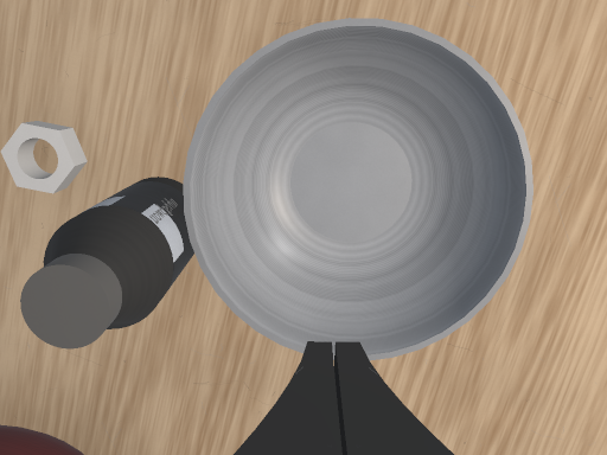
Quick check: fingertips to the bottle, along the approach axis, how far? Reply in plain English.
Roughly 0.055 m.
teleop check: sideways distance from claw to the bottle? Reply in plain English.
Estimate: 0.076 m left.
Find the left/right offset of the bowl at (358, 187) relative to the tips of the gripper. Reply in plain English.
Estimate: 0.021 m right.
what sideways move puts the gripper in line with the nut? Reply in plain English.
Looks like 0.148 m left.
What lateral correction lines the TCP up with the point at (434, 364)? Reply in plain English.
Just about 0.066 m right.
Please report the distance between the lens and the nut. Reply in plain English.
0.300 m or so.
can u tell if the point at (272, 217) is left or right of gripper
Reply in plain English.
Easy: left.
